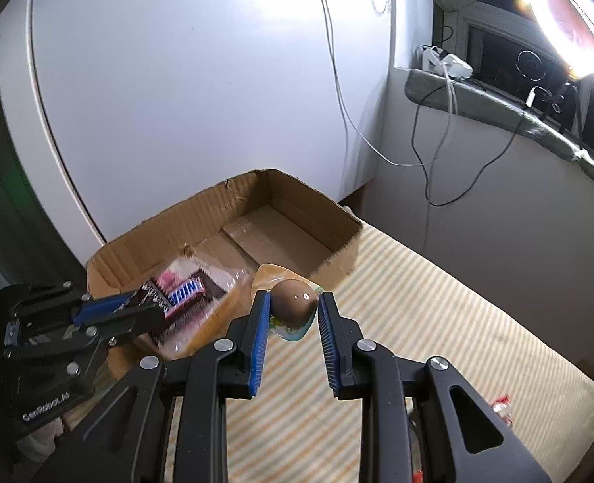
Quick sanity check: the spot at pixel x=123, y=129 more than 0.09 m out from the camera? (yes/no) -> Yes
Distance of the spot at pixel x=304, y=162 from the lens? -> ~0.418 m
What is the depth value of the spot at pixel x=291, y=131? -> ~0.354 m
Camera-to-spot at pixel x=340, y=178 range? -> ~0.532 m
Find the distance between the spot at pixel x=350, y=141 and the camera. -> ~0.483 m
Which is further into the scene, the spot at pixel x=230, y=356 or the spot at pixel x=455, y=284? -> The spot at pixel x=455, y=284
